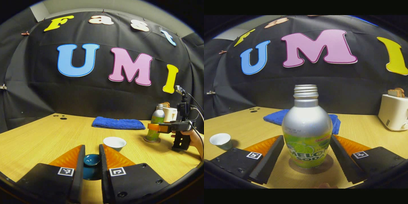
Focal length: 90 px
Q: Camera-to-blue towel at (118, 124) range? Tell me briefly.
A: 583 mm or so.
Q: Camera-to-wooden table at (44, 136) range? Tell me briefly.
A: 315 mm or so.
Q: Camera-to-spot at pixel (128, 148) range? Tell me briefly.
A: 303 mm or so.
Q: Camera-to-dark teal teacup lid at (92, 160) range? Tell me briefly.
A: 97 mm or so.
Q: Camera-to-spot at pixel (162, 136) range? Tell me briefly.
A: 412 mm or so.
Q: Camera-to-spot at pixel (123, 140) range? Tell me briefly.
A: 298 mm or so.
